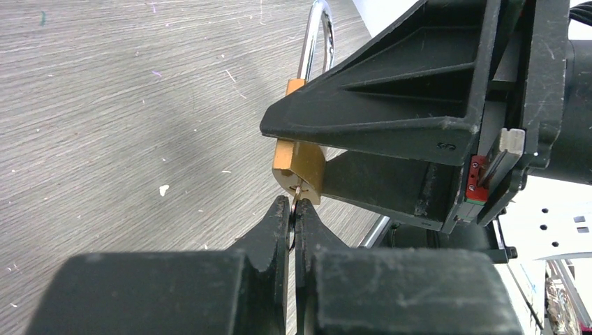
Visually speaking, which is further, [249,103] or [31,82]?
[249,103]

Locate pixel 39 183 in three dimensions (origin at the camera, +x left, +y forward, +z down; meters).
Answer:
(0.178, 0.207, 0.009)

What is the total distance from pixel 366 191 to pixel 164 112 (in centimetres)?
20.7

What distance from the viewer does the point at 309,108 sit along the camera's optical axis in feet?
0.395

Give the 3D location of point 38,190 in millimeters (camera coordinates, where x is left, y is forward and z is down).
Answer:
(177, 205, 15)

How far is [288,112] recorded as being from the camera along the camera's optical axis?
12.3 centimetres

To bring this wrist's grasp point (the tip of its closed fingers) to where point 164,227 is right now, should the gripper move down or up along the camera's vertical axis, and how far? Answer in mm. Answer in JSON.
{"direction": "down", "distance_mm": 31}

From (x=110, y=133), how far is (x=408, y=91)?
23.6 centimetres

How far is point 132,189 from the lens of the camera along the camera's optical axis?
0.801 ft

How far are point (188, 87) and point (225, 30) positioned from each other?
0.334ft

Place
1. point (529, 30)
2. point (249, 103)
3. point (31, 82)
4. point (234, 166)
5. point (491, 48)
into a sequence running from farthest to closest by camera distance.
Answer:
point (249, 103), point (234, 166), point (31, 82), point (529, 30), point (491, 48)

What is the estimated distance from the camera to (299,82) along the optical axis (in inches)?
5.49

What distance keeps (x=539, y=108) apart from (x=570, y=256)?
31.1 centimetres

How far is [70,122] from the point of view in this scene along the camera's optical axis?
228mm

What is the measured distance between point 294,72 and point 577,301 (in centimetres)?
134.4

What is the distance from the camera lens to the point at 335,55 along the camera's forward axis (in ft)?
1.645

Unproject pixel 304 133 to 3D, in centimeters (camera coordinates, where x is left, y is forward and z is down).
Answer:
(-0.3, 11.8, -1.4)

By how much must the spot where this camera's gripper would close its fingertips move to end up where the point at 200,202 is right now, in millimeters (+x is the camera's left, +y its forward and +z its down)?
(86, 129, 12)

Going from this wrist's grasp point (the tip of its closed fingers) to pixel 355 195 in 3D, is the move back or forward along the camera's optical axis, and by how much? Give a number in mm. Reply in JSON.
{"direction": "forward", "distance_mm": 20}

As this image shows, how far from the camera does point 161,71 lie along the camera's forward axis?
28.8 centimetres

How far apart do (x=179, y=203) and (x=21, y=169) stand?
0.109 metres

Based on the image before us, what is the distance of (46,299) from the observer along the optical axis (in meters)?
0.032

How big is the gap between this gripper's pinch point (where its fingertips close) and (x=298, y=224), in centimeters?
4.4

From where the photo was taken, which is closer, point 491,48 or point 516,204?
point 491,48

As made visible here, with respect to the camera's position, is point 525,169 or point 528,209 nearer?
point 525,169

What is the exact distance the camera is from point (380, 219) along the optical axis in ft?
1.475

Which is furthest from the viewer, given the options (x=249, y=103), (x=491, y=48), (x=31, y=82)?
(x=249, y=103)
